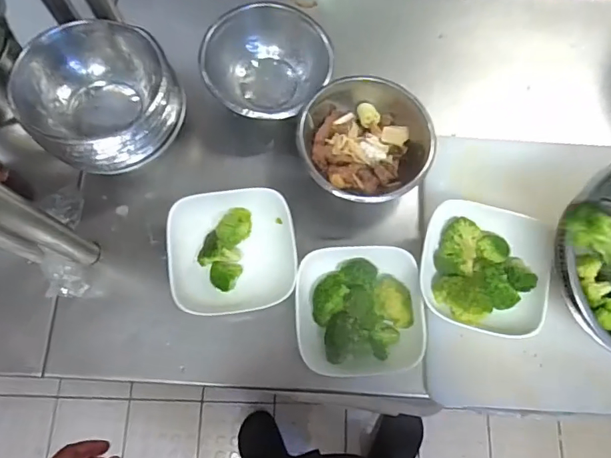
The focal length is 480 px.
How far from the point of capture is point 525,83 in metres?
0.702

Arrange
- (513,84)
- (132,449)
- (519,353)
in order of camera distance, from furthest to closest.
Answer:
(132,449)
(513,84)
(519,353)

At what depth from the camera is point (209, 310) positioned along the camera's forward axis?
1.860 ft

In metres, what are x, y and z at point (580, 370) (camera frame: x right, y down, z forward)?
(0.329, 0.169, 0.564)

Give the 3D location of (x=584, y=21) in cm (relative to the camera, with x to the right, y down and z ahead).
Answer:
(41.8, -31.1, 71.1)

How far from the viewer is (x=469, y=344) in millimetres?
578

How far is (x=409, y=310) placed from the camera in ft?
1.843

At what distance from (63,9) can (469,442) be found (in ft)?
4.415

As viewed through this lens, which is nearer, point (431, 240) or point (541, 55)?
point (431, 240)

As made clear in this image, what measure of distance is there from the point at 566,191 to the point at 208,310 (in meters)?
0.452

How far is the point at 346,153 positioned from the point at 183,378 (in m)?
0.344

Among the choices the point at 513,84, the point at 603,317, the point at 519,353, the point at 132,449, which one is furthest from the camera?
the point at 132,449

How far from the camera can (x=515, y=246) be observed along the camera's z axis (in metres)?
0.595

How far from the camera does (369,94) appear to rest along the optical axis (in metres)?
0.638

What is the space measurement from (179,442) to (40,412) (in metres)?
0.373

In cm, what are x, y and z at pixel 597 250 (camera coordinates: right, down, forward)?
(34.6, 2.6, 55.8)

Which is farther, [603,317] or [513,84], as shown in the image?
[513,84]

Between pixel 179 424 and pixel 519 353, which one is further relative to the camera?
pixel 179 424

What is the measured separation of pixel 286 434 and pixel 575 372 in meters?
0.913

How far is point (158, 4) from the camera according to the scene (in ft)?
2.455

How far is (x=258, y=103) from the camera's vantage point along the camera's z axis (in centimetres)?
67.1

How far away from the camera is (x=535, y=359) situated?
564 mm

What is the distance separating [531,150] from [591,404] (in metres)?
0.308
